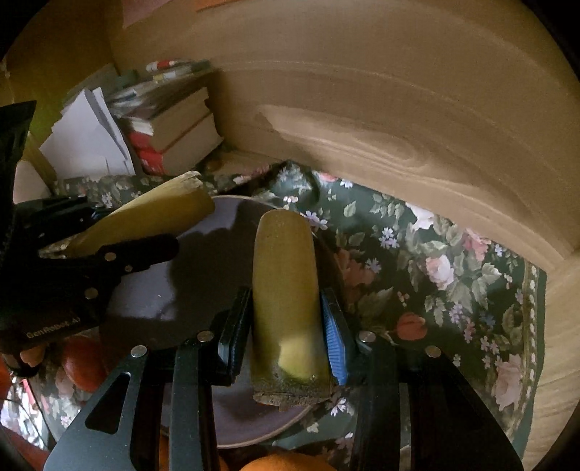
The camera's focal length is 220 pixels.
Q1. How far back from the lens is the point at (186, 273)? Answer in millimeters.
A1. 169 mm

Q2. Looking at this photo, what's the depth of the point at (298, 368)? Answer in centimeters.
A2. 7.8 cm

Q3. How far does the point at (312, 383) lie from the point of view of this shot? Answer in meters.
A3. 0.075 m

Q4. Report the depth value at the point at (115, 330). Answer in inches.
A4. 5.2 in

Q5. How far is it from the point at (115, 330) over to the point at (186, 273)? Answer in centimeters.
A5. 8.2 cm

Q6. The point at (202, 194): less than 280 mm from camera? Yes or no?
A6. yes

